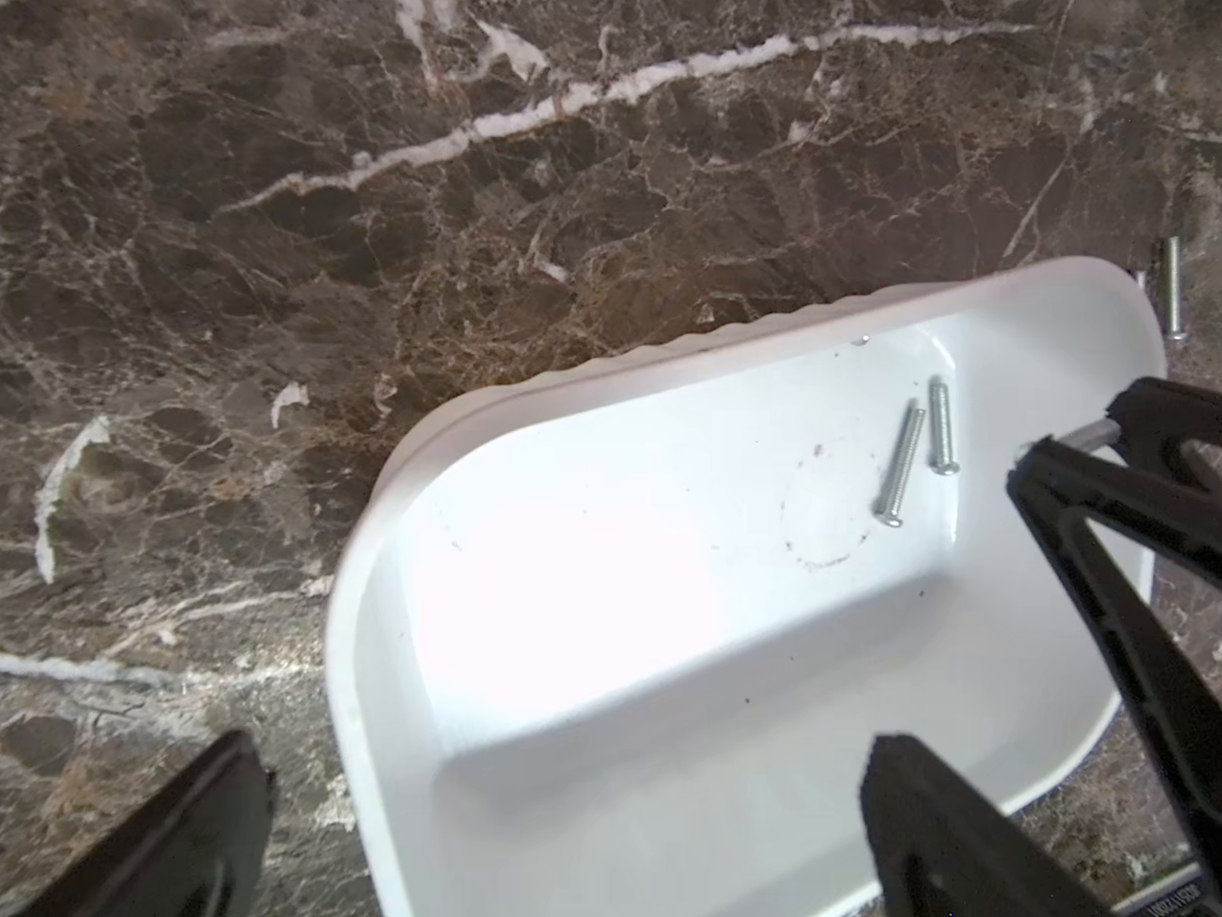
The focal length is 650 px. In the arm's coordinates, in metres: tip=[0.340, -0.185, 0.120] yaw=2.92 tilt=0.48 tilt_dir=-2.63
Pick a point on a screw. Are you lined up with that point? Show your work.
Screw: pixel (918, 413)
Going straight down, the gripper lands at: (440, 532)
Error right in the image: about 0.180 m
Error up in the image: about 0.022 m
Image right, in the arm's axes = (cos(yaw), sin(yaw)) = (cos(2.92), sin(2.92)) = (-0.976, 0.220)
Image up, in the arm's axes = (-sin(yaw), cos(yaw)) = (-0.220, -0.976)
Move = error right * image right + error up * image up = 0.180 * (-0.976, 0.220) + 0.022 * (-0.220, -0.976) = (-0.181, 0.018) m
Goal = tip + move = (0.340, -0.185) + (-0.181, 0.018) = (0.159, -0.167) m
Length of the move = sqrt((-0.181)^2 + 0.018^2) = 0.182 m
Lined up (within 0.02 m)? 0.182 >= 0.02, so no
